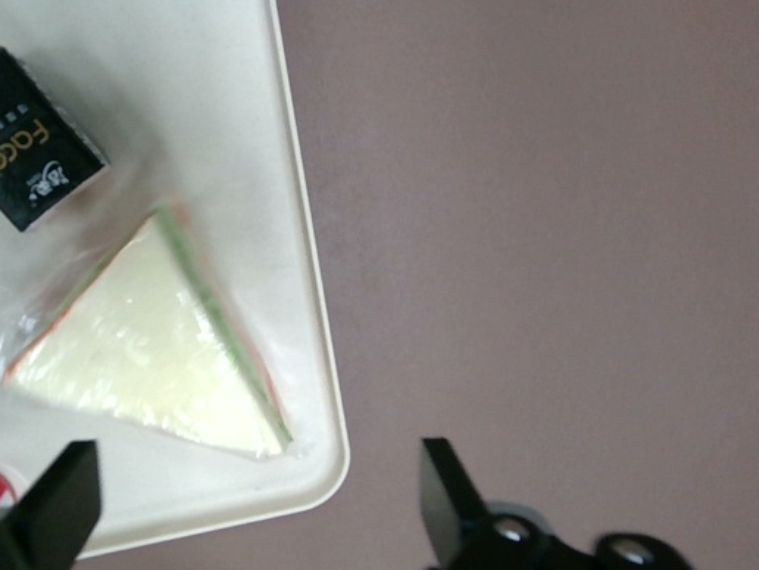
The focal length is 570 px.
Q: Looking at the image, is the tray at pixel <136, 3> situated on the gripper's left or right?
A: Left
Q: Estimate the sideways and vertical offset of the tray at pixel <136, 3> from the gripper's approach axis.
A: Left 7.6 cm, up 16.2 cm
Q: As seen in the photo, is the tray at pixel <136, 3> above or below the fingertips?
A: Above
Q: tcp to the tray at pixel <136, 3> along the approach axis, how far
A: 15.8 cm
